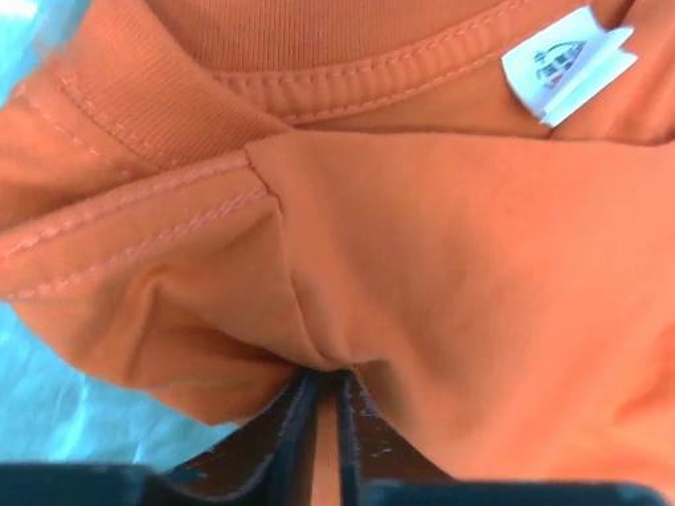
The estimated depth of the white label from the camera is 0.12 m.
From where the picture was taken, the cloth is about 0.11 m away.
